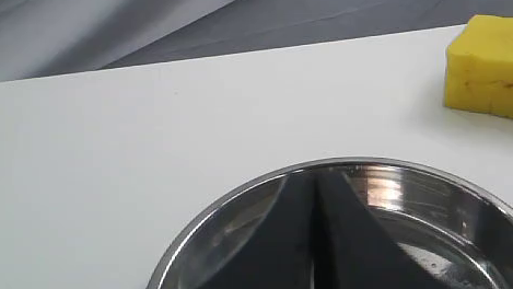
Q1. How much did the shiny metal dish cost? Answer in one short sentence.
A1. I can't tell its price from a photo.

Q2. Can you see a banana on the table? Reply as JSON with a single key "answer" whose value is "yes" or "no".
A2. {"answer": "no"}

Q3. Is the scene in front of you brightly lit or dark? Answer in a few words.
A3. Brightly lit

Q4. My fingers vs the plate at (x=197, y=223): how far apart, left to right? Answer in millimetres. A rough figure will do. Return JSON. Use signs: + is right.
A4. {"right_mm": -76}

Q5. Report the depth value at the plate at (x=197, y=223). Answer in millimetres. A rough figure will do. Return JSON.
A5. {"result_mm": 359}

